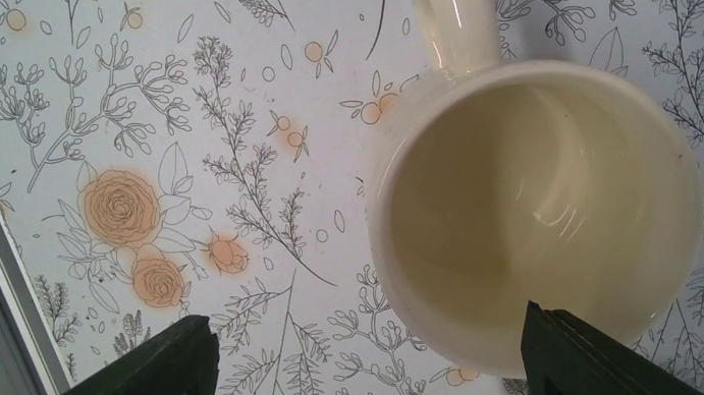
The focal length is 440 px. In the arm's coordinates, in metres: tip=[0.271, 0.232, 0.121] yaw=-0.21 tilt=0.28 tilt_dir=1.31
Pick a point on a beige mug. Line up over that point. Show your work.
Beige mug: at (534, 182)
Going straight down, the gripper lands at: (378, 285)
Error right in the picture ≈ 0.071 m
Error up in the picture ≈ 0.015 m
Picture right, in the arm's axes = (cos(yaw), sin(yaw)) = (cos(-0.21), sin(-0.21)) = (0.978, -0.208)
Picture up, in the arm's axes = (-sin(yaw), cos(yaw)) = (0.208, 0.978)
Move = error right × picture right + error up × picture up = 0.071 × (0.978, -0.208) + 0.015 × (0.208, 0.978) = (0.073, 0.000) m
New position = tip + move = (0.271, 0.232) + (0.073, 0.000) = (0.344, 0.232) m
Distance to move = √(0.073² + 0.000²) = 0.073 m
Lined up before the move (within 0.02 m)? 0.073 ≥ 0.02, so no
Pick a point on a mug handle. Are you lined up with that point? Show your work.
Mug handle: at (452, 0)
Going straight down, the gripper lands at: (378, 285)
Error right in the picture ≈ 0.021 m
Error up in the picture ≈ 0.079 m
Picture right, in the arm's axes = (cos(yaw), sin(yaw)) = (cos(-0.21), sin(-0.21)) = (0.978, -0.208)
Picture up, in the arm's axes = (-sin(yaw), cos(yaw)) = (0.208, 0.978)
Move = error right × picture right + error up × picture up = 0.021 × (0.978, -0.208) + 0.079 × (0.208, 0.978) = (0.037, 0.073) m
New position = tip + move = (0.271, 0.232) + (0.037, 0.073) = (0.308, 0.305) m
Distance to move = √(0.037² + 0.073²) = 0.082 m
Lined up (within 0.02 m)? 0.082 ≥ 0.02, so no
